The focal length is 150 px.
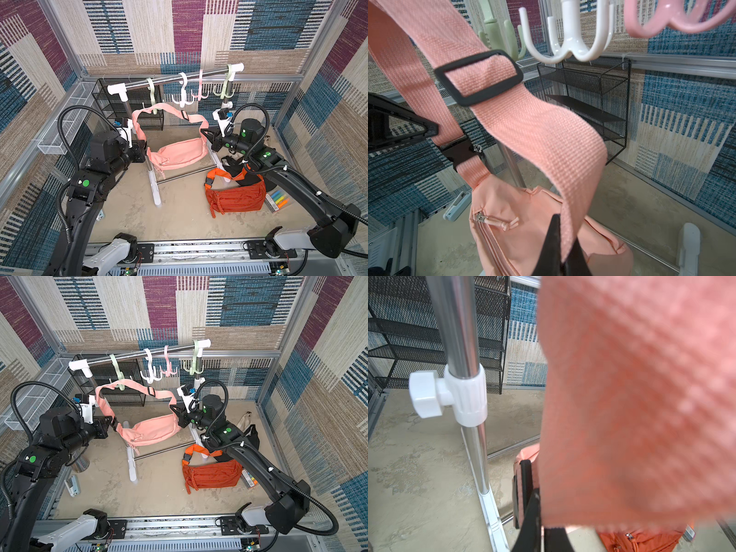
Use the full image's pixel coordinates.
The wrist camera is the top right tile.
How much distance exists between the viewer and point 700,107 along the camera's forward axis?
36.4 centimetres

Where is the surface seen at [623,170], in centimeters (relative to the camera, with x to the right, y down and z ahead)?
(28.8, 12.0, 60.4)

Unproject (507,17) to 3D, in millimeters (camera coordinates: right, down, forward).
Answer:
(-163, -419, 586)

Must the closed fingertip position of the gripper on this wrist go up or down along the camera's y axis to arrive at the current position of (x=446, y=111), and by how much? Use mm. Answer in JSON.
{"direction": "up", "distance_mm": 88}

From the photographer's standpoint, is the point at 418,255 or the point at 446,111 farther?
the point at 418,255

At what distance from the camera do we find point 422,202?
65.9 cm

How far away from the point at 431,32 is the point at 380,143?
18.1cm

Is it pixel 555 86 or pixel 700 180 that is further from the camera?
pixel 555 86

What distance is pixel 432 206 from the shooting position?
0.69m

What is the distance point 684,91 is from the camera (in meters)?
0.38

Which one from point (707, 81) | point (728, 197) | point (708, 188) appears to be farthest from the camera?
point (708, 188)

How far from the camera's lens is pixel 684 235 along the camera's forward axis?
14.23 inches

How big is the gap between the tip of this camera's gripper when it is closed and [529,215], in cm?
18.4

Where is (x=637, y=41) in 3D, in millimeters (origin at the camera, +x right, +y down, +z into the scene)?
(238, -250, 415)

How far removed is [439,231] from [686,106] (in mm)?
851

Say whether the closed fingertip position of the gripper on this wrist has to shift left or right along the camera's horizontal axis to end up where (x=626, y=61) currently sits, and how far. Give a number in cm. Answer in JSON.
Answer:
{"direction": "right", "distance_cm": 20.0}

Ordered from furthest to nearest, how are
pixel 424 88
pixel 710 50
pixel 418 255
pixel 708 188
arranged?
pixel 418 255, pixel 708 188, pixel 710 50, pixel 424 88

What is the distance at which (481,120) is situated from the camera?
0.09m

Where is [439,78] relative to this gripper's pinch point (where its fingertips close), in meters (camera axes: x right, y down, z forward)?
(-0.073, -0.083, 0.001)

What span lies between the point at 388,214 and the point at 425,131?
2.069ft

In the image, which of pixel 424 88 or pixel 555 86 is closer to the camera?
pixel 424 88

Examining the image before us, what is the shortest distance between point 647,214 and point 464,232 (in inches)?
23.37

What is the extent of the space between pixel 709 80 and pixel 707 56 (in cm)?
6.5

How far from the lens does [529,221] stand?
0.834 ft

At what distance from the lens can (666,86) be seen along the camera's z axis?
407 millimetres

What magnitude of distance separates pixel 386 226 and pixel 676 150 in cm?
104.4

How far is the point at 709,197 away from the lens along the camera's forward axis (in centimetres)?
42.7
